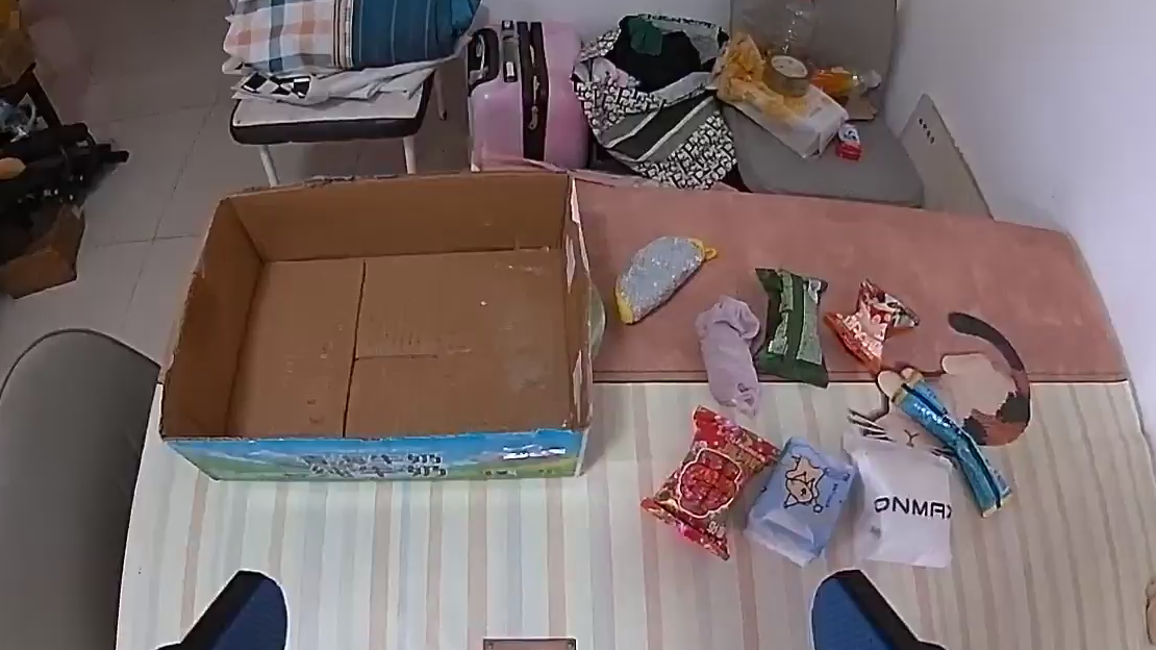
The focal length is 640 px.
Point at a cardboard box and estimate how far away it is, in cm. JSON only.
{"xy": [48, 258], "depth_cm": 144.4}
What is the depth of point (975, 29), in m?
0.884
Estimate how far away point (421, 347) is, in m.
0.603
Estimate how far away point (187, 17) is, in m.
2.159
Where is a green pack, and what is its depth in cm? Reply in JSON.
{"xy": [794, 324], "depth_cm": 58.5}
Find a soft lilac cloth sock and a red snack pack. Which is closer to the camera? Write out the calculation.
Soft lilac cloth sock: at (725, 329), depth ≈ 58.1 cm
Red snack pack: at (696, 498), depth ≈ 51.9 cm
Compare the depths: 51.9 < 58.1
Answer: red snack pack
